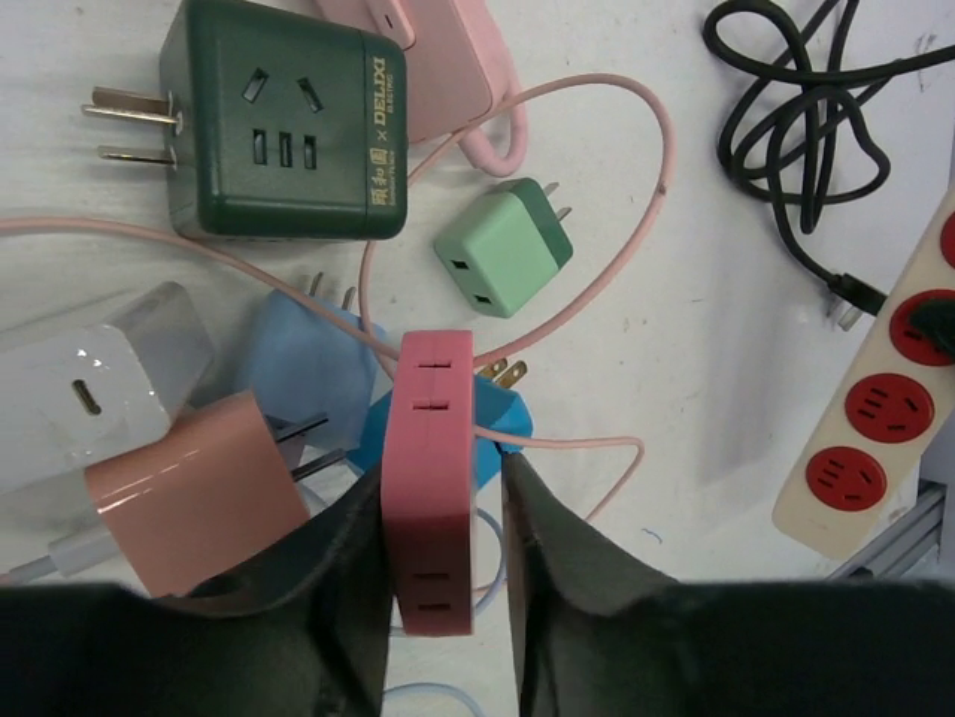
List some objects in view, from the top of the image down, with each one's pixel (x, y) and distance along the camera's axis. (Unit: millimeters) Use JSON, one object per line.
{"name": "pink power strip", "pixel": [460, 64], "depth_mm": 181}
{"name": "dark green power adapter", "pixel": [276, 123], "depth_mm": 144}
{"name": "black USB cable", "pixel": [785, 160], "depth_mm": 372}
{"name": "light green charger", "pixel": [511, 241], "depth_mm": 231}
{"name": "bright blue charger", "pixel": [297, 365], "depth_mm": 173}
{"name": "beige red power strip", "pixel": [897, 392], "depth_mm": 283}
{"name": "white charger", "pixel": [76, 399], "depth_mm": 120}
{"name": "bright blue charger", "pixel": [499, 408], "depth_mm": 194}
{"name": "pink power strip", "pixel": [427, 486], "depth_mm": 104}

